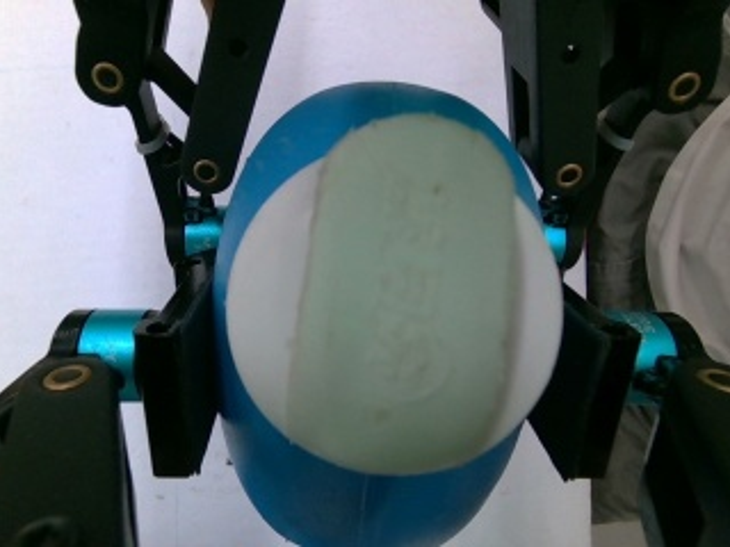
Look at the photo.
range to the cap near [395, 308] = 6.1cm
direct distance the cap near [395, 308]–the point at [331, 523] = 4.5cm
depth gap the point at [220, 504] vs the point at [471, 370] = 28.5cm
